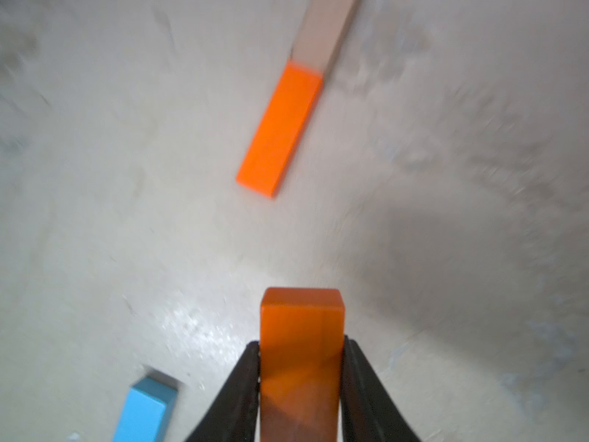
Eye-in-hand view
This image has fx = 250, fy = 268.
Q: Which one is deeper in the image, the spot at pixel (426, 397) or the spot at pixel (119, 297)? Answer in a sentence.
A: Measured from the camera, the farther of the spot at pixel (119, 297) and the spot at pixel (426, 397) is the spot at pixel (119, 297).
Q: Give an estimate of the distance between the spot at pixel (253, 309) and the spot at pixel (558, 202). Report lengths in mm. Answer in a sentence.
A: Measured in 3D, the distance from the spot at pixel (253, 309) to the spot at pixel (558, 202) is 222 mm.
Q: Could you work out the distance between the spot at pixel (119, 297) and the spot at pixel (426, 397)? Report lengths in mm. Answer in a sentence.
A: The segment joining the spot at pixel (119, 297) and the spot at pixel (426, 397) has a length of 231 mm.
Q: How far is the spot at pixel (562, 274) from where the picture was taken? Report lengths in mm. Answer in a sentence.
A: Looking through the camera, the spot at pixel (562, 274) is about 159 mm away.
Q: What's the depth to the spot at pixel (551, 33)? Report lengths in mm. Answer in a sentence.
A: The range from the camera to the spot at pixel (551, 33) is 174 mm.
Q: Length of the straight line joining the spot at pixel (239, 149) and the spot at pixel (562, 274)? Report lengths in mm. Answer in a sentence.
A: The vector from the spot at pixel (239, 149) to the spot at pixel (562, 274) has a length of 238 mm.
Q: Depth estimate for the spot at pixel (558, 202), please. Report lengths in mm. Answer in a sentence.
A: The photo places the spot at pixel (558, 202) at a depth of 163 mm.
